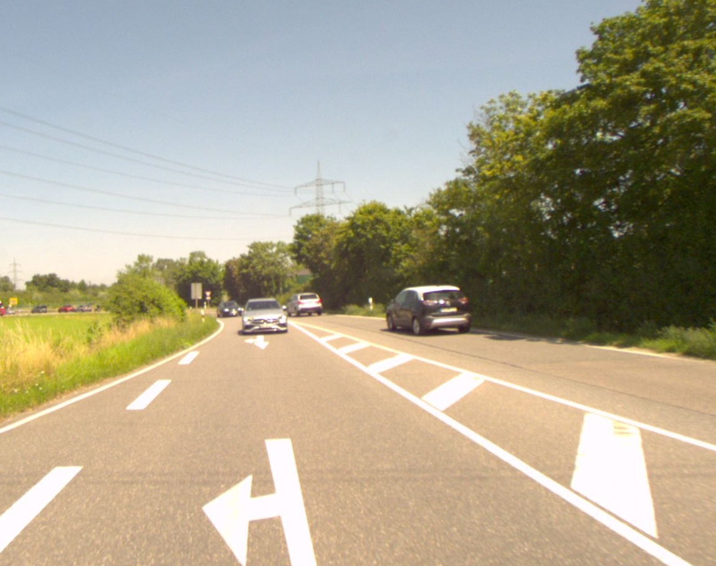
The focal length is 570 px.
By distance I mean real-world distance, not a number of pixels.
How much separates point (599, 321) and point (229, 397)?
41.0 feet

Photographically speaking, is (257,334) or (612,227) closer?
(612,227)

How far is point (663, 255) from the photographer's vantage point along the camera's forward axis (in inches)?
637

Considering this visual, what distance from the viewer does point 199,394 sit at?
30.5 ft

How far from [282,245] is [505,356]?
5388cm

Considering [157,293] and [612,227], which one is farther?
[157,293]

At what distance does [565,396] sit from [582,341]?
6.64m

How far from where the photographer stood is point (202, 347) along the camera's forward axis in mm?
18248

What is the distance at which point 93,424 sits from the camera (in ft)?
22.9

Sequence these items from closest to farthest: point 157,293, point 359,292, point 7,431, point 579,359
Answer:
point 7,431 → point 579,359 → point 157,293 → point 359,292

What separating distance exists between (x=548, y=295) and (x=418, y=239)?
1475 centimetres

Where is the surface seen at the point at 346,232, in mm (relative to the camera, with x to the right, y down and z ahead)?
(-1230, -3580, 41464)

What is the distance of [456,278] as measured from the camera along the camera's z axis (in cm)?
2717

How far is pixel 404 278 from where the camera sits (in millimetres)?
34489

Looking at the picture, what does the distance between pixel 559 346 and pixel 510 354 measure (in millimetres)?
1830

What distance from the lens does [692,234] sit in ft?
49.6

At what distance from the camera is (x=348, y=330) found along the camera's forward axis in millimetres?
24011

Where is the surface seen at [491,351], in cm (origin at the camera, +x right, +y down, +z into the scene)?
(319, 177, 1550)

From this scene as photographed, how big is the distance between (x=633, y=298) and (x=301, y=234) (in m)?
36.4

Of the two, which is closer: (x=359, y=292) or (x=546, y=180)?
(x=546, y=180)

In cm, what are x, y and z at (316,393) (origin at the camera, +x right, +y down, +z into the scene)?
(-79, 188, 967)

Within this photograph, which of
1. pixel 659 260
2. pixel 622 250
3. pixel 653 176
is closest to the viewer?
pixel 653 176

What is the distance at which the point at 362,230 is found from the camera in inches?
1470
